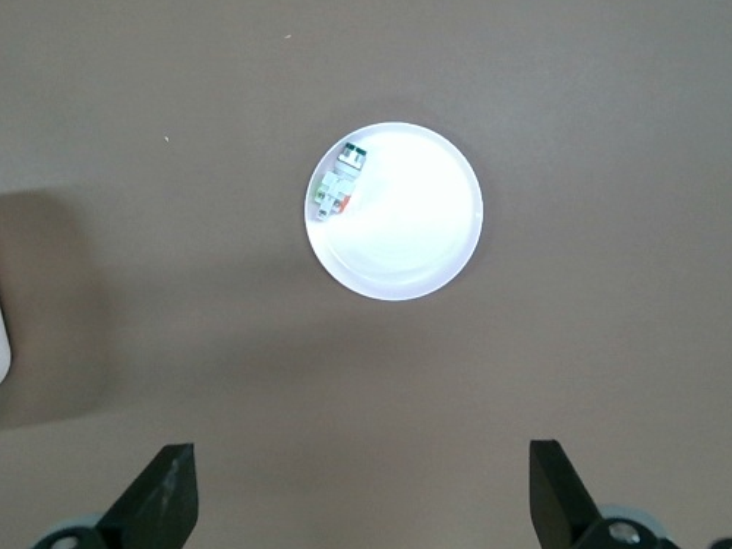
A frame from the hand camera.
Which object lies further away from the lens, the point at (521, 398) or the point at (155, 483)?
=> The point at (521, 398)
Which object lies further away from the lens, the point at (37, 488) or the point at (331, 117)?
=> The point at (37, 488)
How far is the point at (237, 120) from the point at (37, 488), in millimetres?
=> ~481 mm
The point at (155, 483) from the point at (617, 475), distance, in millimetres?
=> ~626 mm
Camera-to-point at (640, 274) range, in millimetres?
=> ~593 mm
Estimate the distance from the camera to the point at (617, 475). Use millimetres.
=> ~632 mm
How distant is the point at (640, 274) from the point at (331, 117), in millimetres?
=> ~370 mm
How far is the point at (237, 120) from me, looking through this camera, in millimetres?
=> ~597 mm
